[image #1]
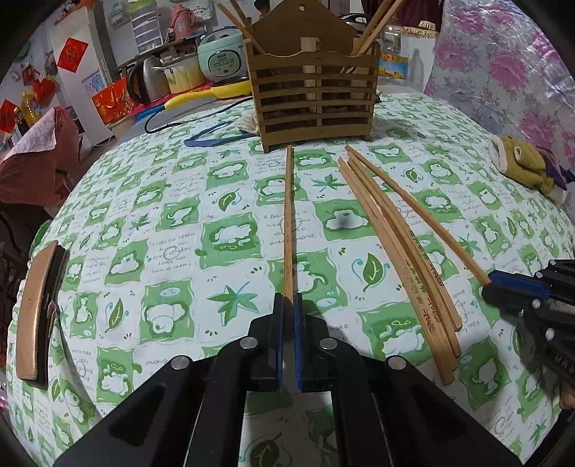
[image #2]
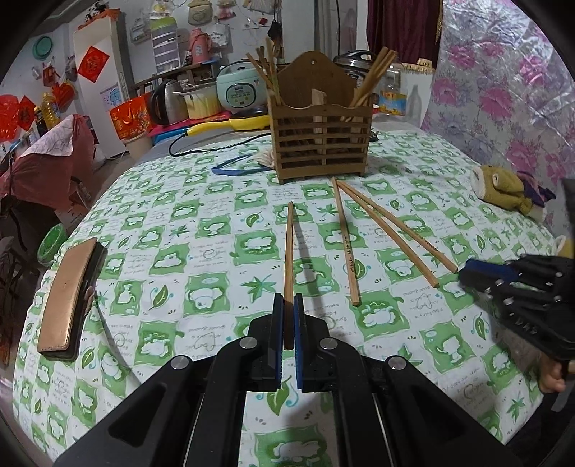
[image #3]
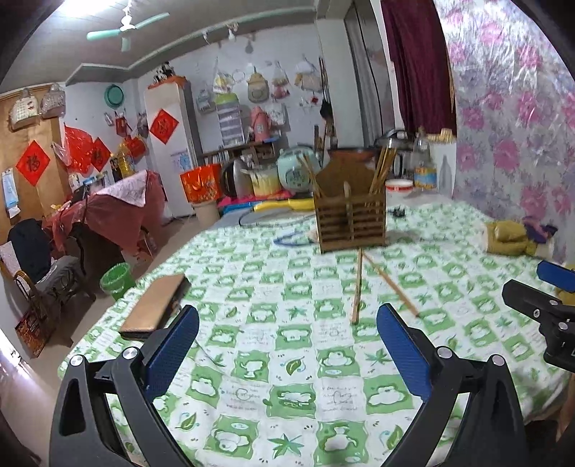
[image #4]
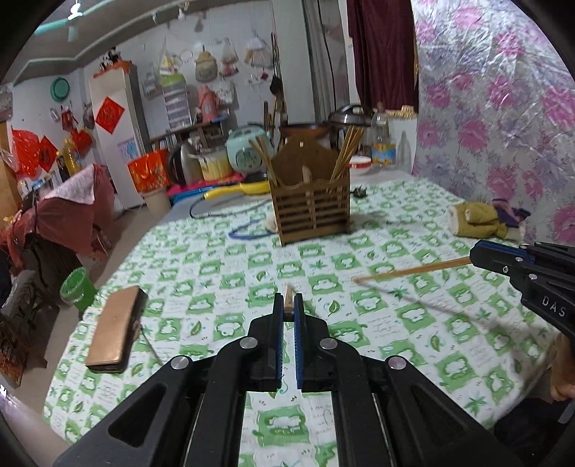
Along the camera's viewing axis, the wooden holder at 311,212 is 40.5 centimeters out.
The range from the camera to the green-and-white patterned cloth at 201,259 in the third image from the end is 21.5 centimeters.
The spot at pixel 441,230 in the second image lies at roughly 22.9 centimeters from the camera.
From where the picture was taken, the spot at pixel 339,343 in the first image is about 7.9 centimeters away.
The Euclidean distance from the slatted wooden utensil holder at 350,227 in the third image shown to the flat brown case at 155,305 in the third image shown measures 39.3 centimeters.
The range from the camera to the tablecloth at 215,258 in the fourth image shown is 41.0 centimeters.
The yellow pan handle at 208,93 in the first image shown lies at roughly 46.4 centimeters from the camera.
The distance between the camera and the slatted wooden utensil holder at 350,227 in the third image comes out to 43.3 centimeters.
